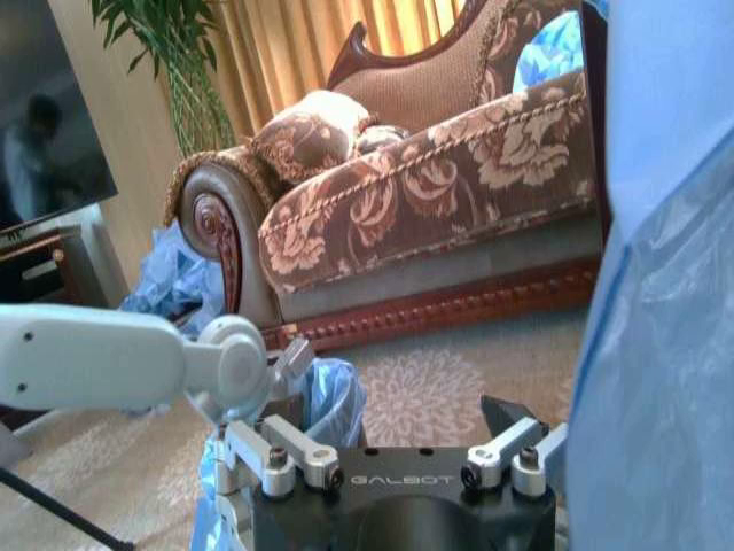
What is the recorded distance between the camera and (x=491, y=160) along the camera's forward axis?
83.6 centimetres

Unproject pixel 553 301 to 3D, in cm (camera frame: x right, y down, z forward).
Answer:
(45.8, 3.6, 93.5)

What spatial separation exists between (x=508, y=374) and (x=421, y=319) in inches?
10.07

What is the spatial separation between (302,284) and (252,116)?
7.031 ft

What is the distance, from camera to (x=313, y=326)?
1.181 meters

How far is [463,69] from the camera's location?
64.06 inches

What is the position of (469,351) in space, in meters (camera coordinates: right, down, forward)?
(0.282, 0.149, 1.064)

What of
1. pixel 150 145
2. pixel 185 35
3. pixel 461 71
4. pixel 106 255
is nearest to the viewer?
pixel 461 71

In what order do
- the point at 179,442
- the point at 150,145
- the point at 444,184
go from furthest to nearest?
the point at 150,145, the point at 179,442, the point at 444,184

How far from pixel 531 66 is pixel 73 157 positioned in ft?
8.068

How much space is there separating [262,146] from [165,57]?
127.2 cm

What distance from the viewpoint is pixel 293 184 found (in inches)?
46.17

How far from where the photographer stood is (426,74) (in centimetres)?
170.0

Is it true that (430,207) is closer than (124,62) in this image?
Yes

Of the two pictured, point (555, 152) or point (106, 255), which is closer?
point (555, 152)

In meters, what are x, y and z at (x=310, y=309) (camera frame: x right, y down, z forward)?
(-0.190, 0.065, 1.185)

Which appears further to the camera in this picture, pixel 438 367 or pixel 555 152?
pixel 438 367

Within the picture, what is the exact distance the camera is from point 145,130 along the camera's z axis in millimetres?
2656

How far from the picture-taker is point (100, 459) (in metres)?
1.270

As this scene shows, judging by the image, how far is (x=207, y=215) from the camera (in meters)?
1.196

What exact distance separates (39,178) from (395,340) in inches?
86.12

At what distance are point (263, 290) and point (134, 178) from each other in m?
1.932

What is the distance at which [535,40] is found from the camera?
115.7 centimetres
